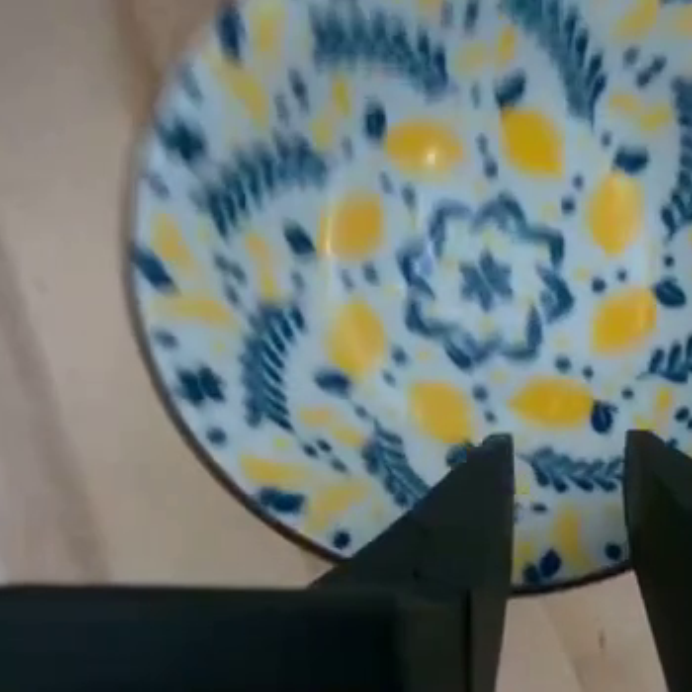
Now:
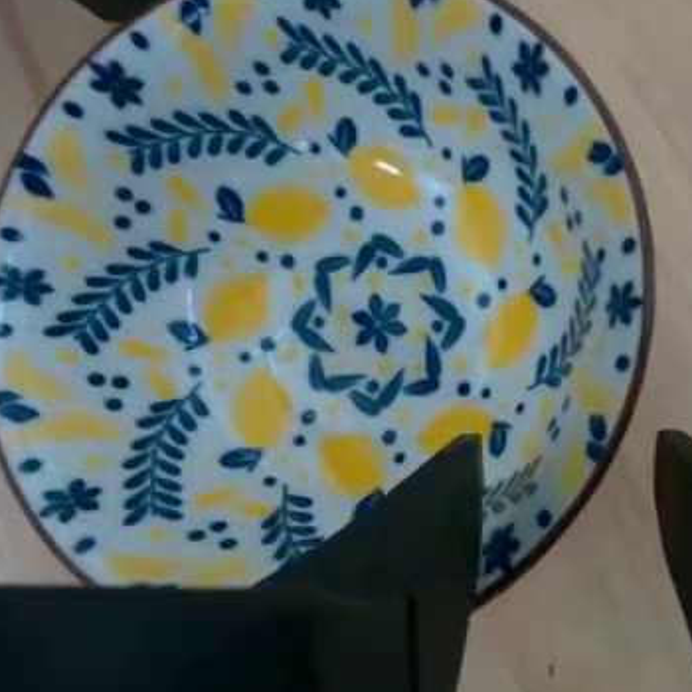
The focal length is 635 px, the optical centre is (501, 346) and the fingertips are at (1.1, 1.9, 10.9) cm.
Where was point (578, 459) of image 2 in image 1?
out of view
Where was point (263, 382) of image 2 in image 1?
[359, 311]
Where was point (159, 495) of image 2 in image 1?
[270, 401]
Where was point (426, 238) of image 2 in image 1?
[554, 211]
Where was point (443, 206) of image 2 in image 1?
[581, 186]
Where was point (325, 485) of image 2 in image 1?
[413, 427]
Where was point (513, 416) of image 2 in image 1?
[618, 399]
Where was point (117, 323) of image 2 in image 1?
[247, 211]
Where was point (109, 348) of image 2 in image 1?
[235, 236]
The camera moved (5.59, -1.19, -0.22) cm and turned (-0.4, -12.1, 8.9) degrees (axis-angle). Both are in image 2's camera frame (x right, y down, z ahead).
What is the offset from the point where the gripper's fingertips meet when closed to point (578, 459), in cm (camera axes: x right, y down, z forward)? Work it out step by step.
Same point in image 1: out of view, so can't triangulate
Estimated depth ≈ 10.3 cm
Right of the camera = (x - centre x) × depth / focal length = (578 - 501) × 10.3 / 635 = 1.2 cm
Down from the camera = (y - centre y) × depth / focal length = (459 - 346) × 10.3 / 635 = 1.8 cm
Offset = (right, down, depth) - fingertips = (1.2, 1.8, 10.3) - (1.1, 1.9, 10.9) = (0.1, -0.1, -0.6) cm
If I closed now, would that point be between the fingertips? yes
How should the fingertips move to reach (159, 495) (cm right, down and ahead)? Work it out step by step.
Same point in image 1: (270, 401)
Lens distortion: small
Without the rotation = (270, 401) rotated by (0.4, 12.1, -8.9) degrees = (423, 417)
Parallax in x = 423 - 159 = 264 px
Pixels from centre = 423 - 501 = -78 px
Depth = (focal length × move right - pixels from centre × move ahead) / parallax = (635 × 5.59 - (-78) × (-0.22)) / 264 = (3549.65 - 17.16) / 264 = 3532.49 / 264 = 13.4 cm
Right of the camera = (x - centre x) × depth / focal length = (159 - 501) × 13.4 / 635 = -7.2 cm
Down from the camera = (y - centre y) × depth / focal length = (495 - 346) × 13.4 / 635 = 3.1 cm
Offset = (right, down, depth) - fingertips = (-7.2, 3.1, 13.4) - (1.1, 1.9, 10.9) = (-8.3, 1.2, 2.5) cm
If I closed now, would that point be between the fingertips? no
